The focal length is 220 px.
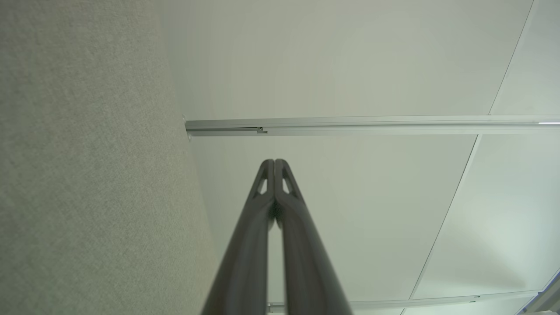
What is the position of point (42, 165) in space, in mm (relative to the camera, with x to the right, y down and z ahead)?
(-157, 9, 134)

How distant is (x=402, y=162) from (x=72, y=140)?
83.4 centimetres

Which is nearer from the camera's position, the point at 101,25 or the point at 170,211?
the point at 101,25

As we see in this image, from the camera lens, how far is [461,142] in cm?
71.4

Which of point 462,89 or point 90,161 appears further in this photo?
point 462,89

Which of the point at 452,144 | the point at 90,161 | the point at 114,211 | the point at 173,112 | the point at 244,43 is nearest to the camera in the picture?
the point at 90,161

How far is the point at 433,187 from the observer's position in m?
0.79

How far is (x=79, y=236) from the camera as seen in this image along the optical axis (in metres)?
0.16

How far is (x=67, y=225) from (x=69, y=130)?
70 millimetres

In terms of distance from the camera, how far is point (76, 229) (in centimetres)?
15.6

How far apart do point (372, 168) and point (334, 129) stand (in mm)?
213

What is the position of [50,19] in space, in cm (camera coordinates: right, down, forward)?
(-16.0, -9.2, 13.8)

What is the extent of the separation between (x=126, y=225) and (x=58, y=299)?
75 millimetres

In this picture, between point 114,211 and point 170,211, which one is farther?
point 170,211

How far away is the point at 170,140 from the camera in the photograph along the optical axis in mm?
301

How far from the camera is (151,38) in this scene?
0.27m

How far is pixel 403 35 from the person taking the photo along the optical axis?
23.15 inches

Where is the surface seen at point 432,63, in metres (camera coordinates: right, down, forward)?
(0.452, -0.261, 0.620)

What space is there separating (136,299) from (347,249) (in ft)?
2.98

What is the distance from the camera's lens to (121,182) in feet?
0.67

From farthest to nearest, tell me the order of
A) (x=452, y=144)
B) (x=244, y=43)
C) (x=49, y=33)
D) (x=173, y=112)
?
(x=452, y=144) > (x=244, y=43) > (x=173, y=112) > (x=49, y=33)

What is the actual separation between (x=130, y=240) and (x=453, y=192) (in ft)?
3.30

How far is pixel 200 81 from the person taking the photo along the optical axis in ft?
2.07
